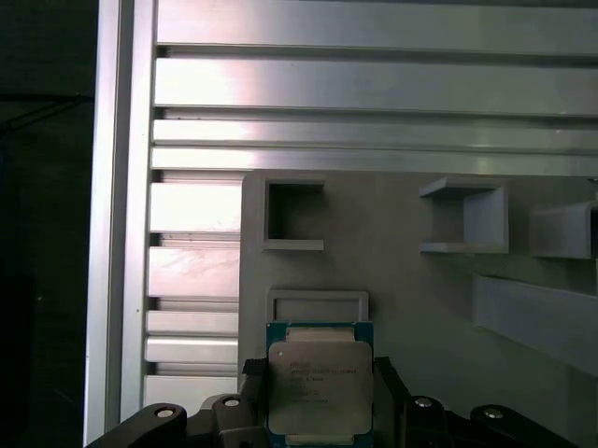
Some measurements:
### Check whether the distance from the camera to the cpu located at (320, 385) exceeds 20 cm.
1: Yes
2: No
2

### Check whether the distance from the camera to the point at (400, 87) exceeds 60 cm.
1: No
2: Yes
1

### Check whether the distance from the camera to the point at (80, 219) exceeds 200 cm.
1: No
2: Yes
1

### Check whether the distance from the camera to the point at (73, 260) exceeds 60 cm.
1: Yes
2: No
1

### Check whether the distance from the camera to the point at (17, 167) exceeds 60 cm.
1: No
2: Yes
2

